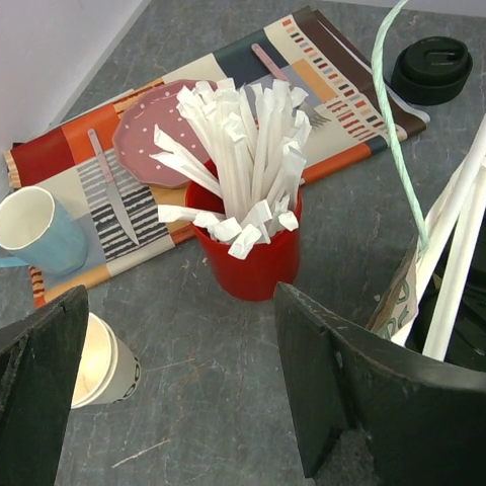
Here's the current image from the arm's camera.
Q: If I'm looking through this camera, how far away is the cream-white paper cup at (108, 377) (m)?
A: 0.351 m from the camera.
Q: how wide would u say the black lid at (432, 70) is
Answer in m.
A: Best guess: 0.087 m.
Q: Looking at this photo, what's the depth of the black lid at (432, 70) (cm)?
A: The camera is 49.8 cm from the black lid at (432, 70).
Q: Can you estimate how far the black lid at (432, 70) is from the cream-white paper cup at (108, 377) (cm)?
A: Approximately 53.2 cm.
